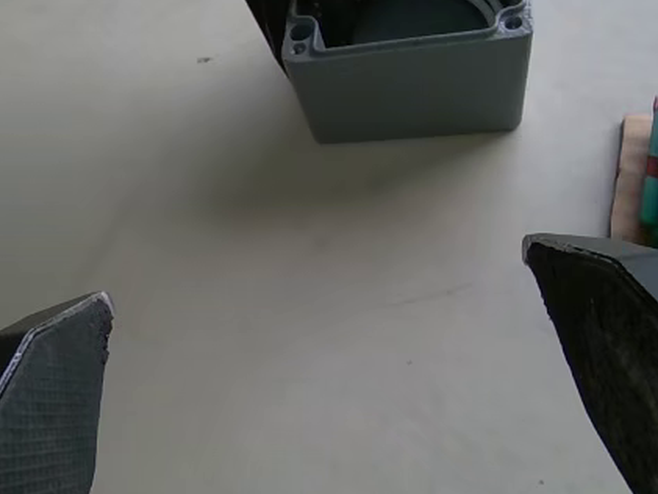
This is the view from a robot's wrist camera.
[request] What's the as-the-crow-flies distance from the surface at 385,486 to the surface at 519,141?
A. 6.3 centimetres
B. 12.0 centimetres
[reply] B
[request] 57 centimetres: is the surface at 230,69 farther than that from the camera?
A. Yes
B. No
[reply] B
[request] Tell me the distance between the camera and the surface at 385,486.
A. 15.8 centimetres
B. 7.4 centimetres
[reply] A
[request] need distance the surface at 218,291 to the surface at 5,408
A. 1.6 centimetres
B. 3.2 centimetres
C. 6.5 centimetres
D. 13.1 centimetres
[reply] D
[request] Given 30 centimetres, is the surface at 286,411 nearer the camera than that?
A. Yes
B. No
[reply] A
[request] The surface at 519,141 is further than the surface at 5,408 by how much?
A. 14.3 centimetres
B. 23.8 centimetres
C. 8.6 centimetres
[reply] A
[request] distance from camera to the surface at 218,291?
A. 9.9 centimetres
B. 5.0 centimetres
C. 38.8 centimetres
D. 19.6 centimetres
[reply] D
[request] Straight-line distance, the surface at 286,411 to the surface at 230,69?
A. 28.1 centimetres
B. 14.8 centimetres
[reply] B
